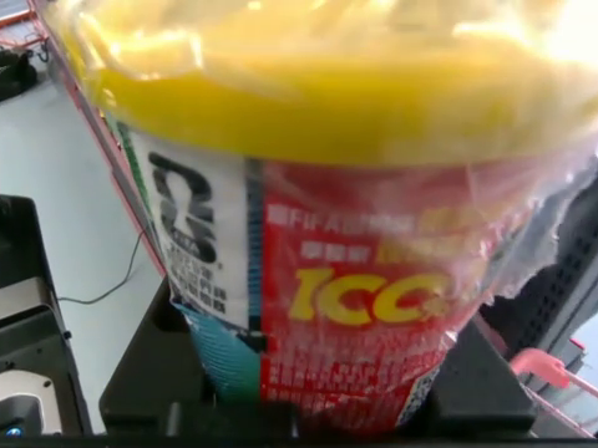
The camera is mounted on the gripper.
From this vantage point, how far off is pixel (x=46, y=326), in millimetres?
I'd estimate 435 mm.
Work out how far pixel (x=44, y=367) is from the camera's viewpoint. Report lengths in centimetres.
Roughly 41 cm from the viewpoint.
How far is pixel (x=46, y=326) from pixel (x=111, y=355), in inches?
37 in or so.
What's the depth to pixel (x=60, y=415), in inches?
Maybe 15 in.
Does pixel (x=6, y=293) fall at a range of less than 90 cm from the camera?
yes
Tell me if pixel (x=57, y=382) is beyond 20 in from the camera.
no
